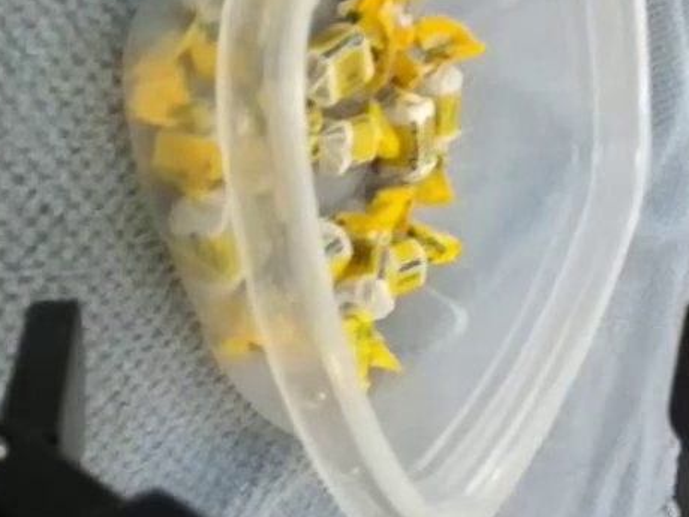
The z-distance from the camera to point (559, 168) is 16.8 inches.
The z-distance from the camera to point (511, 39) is 15.0 inches.
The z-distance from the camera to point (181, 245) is 9.4 inches.
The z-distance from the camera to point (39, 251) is 8.1 inches.
